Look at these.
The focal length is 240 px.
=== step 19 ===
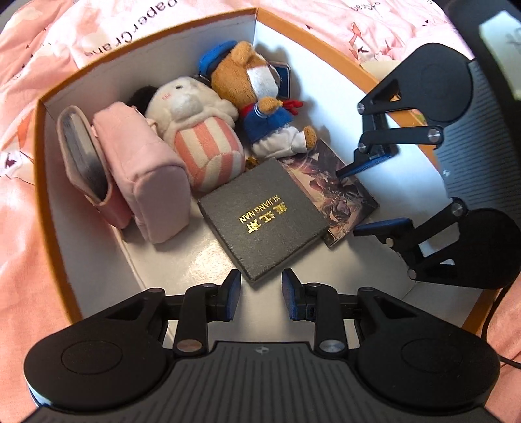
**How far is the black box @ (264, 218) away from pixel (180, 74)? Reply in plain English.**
Best guess: 0.157 m.

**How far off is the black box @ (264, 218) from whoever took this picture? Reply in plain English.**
I'd estimate 0.182 m.

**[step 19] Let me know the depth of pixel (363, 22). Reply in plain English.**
Estimated at 0.326 m.

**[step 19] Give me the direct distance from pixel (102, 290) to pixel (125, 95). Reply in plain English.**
~0.164 m

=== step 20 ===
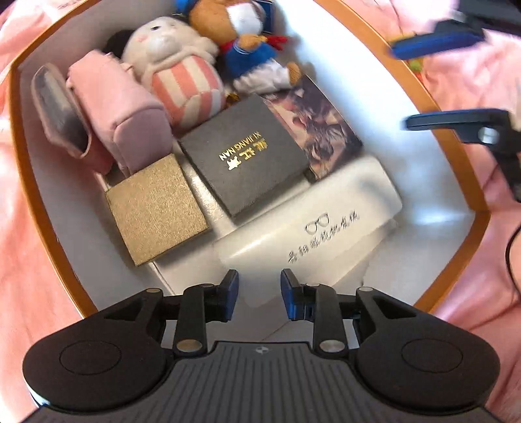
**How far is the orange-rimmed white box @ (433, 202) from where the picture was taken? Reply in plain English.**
0.157 m from the camera.

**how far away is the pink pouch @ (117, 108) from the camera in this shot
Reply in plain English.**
0.115 m, roughly.

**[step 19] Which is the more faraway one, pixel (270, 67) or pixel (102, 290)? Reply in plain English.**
Pixel (270, 67).

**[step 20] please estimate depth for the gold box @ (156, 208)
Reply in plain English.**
About 0.159 m.

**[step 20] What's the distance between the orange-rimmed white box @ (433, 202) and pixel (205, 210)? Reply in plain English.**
0.188 m or so.

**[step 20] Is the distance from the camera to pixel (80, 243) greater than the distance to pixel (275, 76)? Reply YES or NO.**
NO

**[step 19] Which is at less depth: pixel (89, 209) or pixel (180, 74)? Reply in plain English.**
Pixel (89, 209) is closer to the camera.

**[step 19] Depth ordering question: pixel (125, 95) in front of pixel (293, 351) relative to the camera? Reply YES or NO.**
NO

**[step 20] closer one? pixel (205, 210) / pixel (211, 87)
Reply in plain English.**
Looks like pixel (211, 87).

